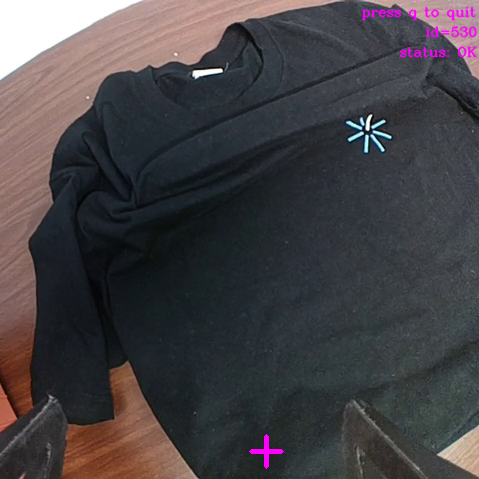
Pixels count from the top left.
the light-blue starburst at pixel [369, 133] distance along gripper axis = 25.2 cm
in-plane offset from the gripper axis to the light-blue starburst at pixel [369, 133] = right: 16.5 cm / up: 7.2 cm
